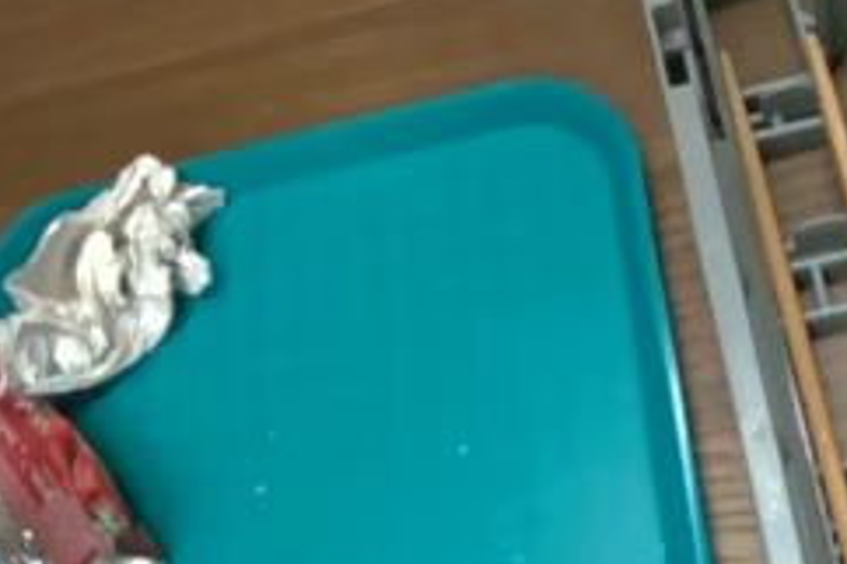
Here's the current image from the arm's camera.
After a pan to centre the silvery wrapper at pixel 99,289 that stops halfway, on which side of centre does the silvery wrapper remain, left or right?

left

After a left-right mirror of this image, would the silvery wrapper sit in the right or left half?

right

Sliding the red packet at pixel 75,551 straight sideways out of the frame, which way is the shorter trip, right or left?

left

